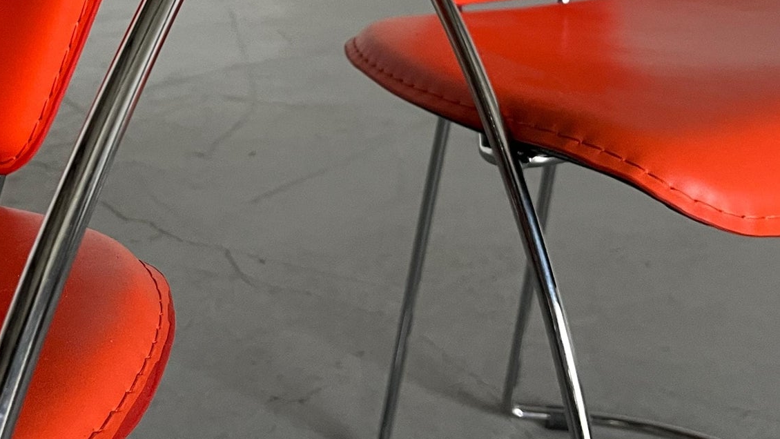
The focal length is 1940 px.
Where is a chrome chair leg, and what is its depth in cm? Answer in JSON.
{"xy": [526, 291], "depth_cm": 179.8}
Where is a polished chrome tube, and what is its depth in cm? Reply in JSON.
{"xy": [412, 286], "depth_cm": 169.1}
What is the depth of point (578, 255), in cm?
222.9
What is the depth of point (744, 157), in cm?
131.5
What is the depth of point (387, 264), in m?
2.197
